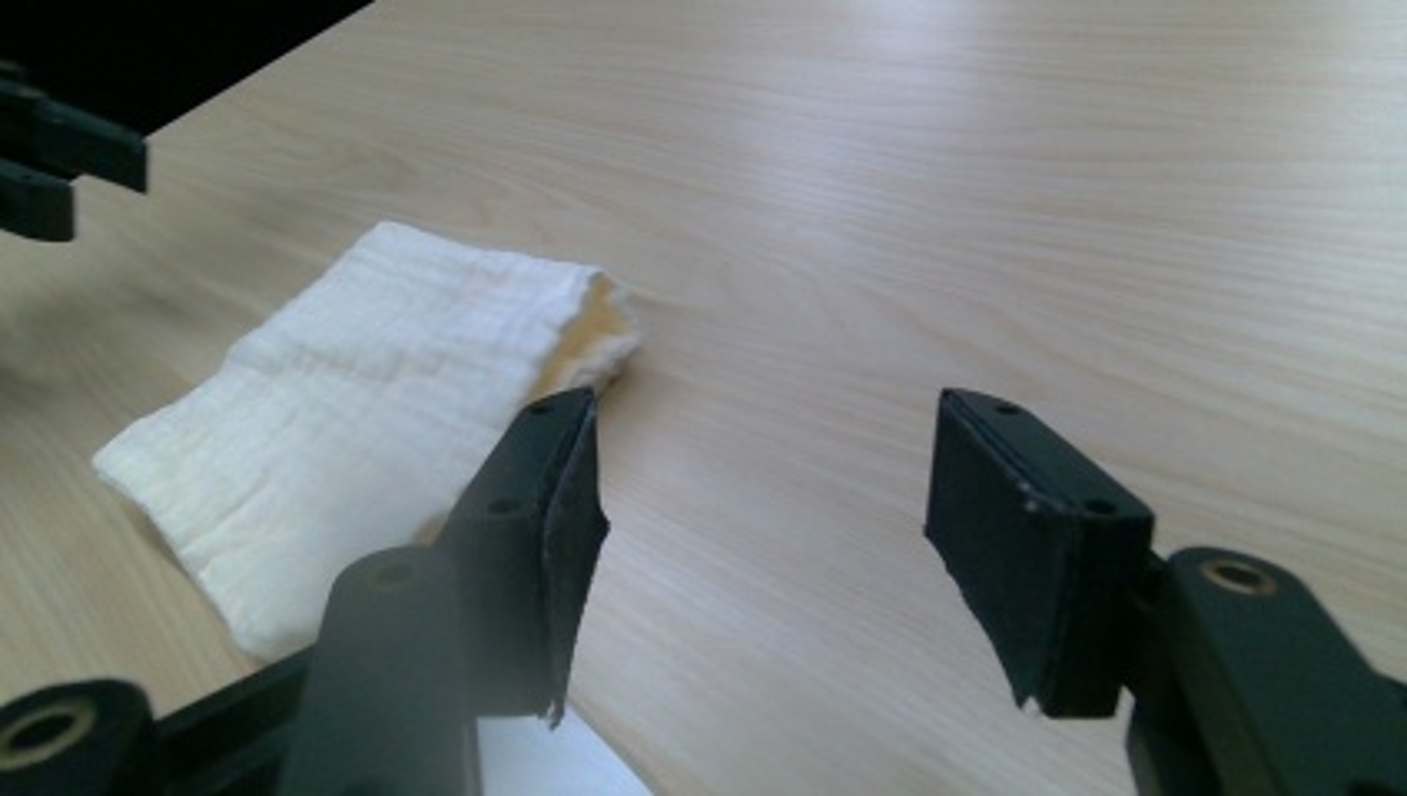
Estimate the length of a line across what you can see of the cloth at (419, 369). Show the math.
Physical size ≈ 13.8 cm
Opposite edges: (182, 564), (549, 263)
Apparent size = √((549 - 182)² + (564 - 263)²) = 475 px
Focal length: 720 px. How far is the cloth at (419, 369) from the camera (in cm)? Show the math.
Distance = focal length × physical size / apparent size = 720 × 13.8 / 475 = 20.9 cm
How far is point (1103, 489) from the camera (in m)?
0.074
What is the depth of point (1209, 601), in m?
0.062
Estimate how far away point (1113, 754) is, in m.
0.138
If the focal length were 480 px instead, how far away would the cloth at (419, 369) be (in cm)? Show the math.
Distance = focal length × physical size / apparent size = 480 × 13.8 / 475 = 13.9 cm
